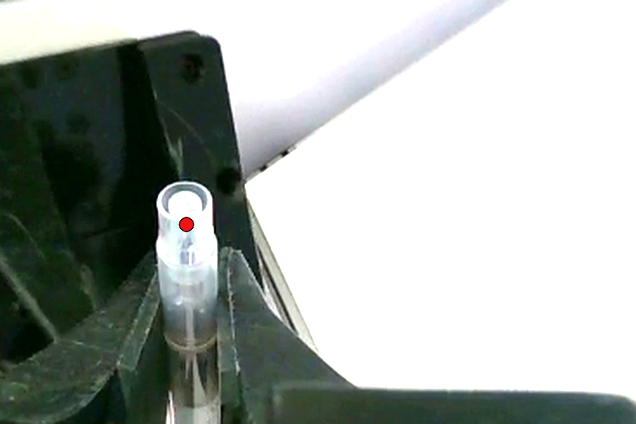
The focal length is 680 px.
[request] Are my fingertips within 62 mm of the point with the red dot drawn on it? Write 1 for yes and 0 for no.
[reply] 1
